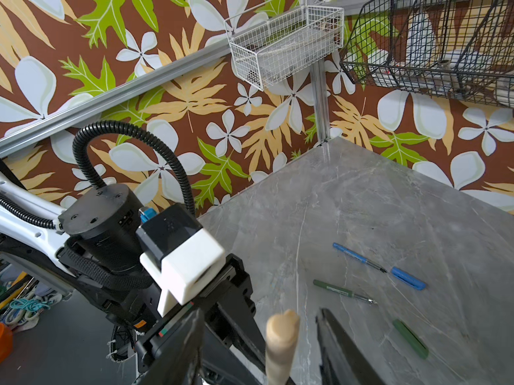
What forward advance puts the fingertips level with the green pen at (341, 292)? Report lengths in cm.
around 26.4 centimetres

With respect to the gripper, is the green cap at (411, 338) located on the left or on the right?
right

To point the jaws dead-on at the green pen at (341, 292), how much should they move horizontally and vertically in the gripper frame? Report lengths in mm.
172 millimetres right, 279 millimetres down

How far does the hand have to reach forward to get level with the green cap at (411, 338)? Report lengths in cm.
around 17.0 centimetres

